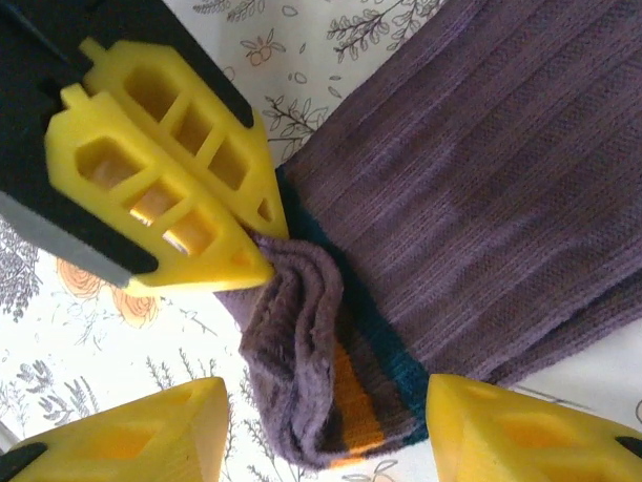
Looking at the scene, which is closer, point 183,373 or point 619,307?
point 619,307

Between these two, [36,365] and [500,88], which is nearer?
[500,88]

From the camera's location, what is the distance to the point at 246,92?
14.4 cm

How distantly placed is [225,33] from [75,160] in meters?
0.093

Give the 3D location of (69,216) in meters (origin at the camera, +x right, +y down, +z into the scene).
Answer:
(-0.047, -0.005, 0.077)

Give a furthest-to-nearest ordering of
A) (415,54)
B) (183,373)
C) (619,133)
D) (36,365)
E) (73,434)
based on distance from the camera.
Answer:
(36,365) > (183,373) > (415,54) > (619,133) > (73,434)

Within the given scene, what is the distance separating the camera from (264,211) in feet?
0.368

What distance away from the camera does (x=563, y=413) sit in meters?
0.070

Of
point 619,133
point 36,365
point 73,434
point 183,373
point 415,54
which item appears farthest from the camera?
point 36,365

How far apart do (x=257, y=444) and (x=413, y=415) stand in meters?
0.065

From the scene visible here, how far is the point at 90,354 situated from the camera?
186mm

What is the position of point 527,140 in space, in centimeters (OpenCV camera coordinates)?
(4.9, -2.4, 9.6)

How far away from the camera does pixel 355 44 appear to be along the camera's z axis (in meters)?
0.125

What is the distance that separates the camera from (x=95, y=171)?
8.9cm

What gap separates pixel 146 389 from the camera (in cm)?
16.9

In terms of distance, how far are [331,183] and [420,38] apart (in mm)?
46

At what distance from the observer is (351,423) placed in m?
0.109

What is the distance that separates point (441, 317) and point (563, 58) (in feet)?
0.220

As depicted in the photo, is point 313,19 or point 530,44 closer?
point 530,44

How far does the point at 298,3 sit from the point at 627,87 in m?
0.099

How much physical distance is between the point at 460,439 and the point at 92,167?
9.2 cm

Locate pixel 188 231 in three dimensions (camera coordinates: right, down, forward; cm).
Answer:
(-3.3, -0.2, 10.2)

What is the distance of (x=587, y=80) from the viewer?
0.090 meters
